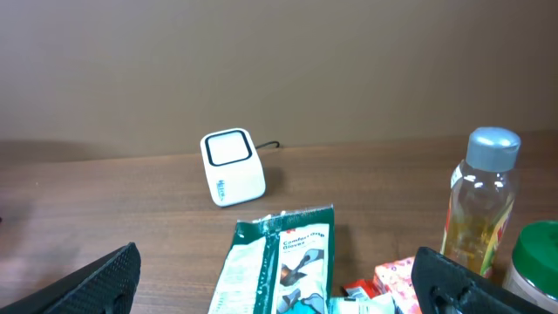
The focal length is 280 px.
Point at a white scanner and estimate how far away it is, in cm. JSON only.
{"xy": [229, 153], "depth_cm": 47.5}
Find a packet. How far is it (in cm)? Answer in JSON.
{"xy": [275, 276], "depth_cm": 29.2}
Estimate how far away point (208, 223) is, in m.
0.427
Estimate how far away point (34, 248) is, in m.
0.427
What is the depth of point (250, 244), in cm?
35.8
